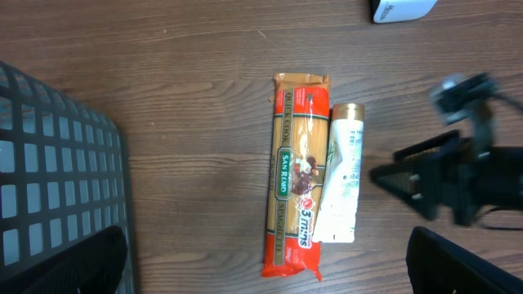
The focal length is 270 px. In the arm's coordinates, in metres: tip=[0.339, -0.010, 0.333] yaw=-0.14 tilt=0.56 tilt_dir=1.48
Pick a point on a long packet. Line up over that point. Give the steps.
Long packet: at (300, 134)
Where the gripper would land: (267, 190)
Offset right in the picture ≈ 0.050 m
Offset up in the picture ≈ 0.085 m
Picture right, in the arm's axes = (cos(yaw), sin(yaw)) = (cos(-0.14), sin(-0.14)) = (0.990, -0.140)
Picture up, in the arm's axes = (-sin(yaw), cos(yaw)) = (0.140, 0.990)
Move = offset right * picture right + offset up * picture up = 0.050 * (0.990, -0.140) + 0.085 * (0.140, 0.990) = (0.061, 0.077) m
Goal = tip + move = (0.339, -0.010) + (0.061, 0.077) = (0.400, 0.067) m
Distance to move = sqrt(0.061^2 + 0.077^2) = 0.098 m
Lined up to begin with (within 0.02 m)? 0.098 >= 0.02, so no
